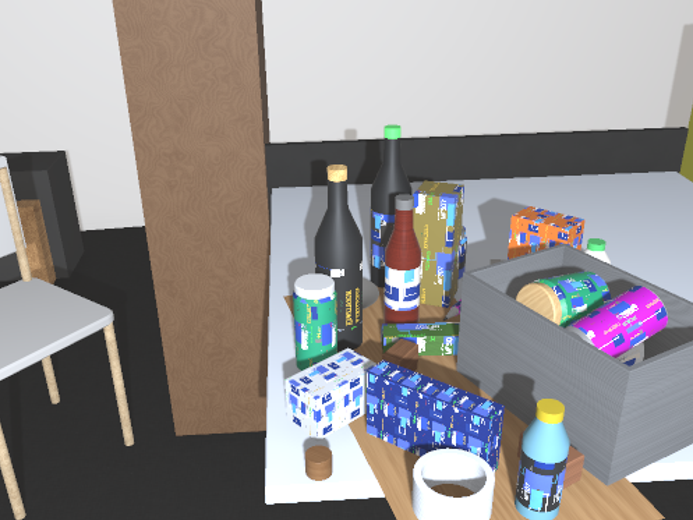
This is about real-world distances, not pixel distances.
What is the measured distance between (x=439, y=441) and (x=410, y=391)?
7.4 centimetres

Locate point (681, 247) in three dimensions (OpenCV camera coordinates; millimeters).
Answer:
(698, -25, 1559)

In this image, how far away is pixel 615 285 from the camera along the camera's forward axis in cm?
108.6

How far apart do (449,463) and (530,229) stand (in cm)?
49.4

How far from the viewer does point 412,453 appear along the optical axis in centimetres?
97.0

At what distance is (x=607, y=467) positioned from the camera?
90.5cm

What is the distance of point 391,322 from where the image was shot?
1.259 m

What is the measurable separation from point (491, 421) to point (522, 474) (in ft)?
0.226

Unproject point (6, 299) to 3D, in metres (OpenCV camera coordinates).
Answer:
(-1.001, 0.115, 2.139)

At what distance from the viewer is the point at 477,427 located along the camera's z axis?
88.7 centimetres

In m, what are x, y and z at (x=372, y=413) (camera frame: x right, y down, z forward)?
(0.036, 0.207, 0.988)

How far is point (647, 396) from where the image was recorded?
0.881 m

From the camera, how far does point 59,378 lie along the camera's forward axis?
8.441 feet

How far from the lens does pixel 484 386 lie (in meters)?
1.092

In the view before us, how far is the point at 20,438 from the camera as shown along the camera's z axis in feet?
7.451

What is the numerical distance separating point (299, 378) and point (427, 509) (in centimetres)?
26.1

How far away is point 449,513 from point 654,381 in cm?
29.0

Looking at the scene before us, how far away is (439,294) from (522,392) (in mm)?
338
